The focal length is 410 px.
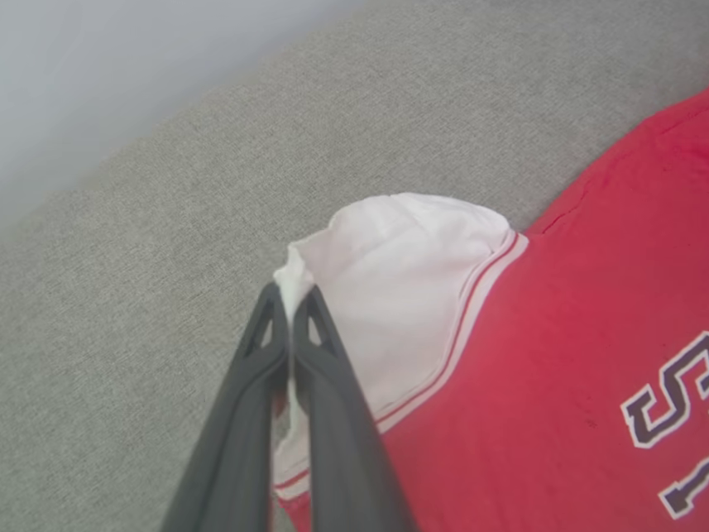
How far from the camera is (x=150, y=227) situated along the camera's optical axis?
25.7cm

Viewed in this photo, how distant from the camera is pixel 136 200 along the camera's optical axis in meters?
0.269

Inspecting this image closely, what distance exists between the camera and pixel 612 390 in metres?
0.210

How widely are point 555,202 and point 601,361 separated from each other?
92 mm

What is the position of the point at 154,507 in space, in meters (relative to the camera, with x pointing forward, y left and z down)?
(0.191, 0.099, 0.121)

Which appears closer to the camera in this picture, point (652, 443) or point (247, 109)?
point (652, 443)

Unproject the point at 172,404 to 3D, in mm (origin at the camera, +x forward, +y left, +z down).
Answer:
(210, 98, 75)

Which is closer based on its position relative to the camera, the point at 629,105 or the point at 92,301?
the point at 92,301

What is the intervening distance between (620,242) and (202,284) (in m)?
0.241

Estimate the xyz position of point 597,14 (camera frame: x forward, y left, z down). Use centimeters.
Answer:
(31.5, -18.3, -19.0)

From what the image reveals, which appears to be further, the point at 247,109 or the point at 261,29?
the point at 261,29

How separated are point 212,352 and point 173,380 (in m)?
0.026

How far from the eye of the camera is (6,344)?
9.00 inches

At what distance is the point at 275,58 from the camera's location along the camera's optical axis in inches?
12.77

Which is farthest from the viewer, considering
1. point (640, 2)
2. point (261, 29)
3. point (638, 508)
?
point (261, 29)

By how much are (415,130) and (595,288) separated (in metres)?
0.143

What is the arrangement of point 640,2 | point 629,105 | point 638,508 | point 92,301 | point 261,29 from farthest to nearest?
point 261,29 > point 640,2 > point 629,105 > point 92,301 > point 638,508

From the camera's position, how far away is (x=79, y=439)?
0.204 metres

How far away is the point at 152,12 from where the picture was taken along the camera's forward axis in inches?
14.43

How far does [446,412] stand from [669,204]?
0.584ft

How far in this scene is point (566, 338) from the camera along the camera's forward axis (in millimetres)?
219

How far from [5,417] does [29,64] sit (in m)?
0.312

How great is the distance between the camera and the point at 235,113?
29.8 cm
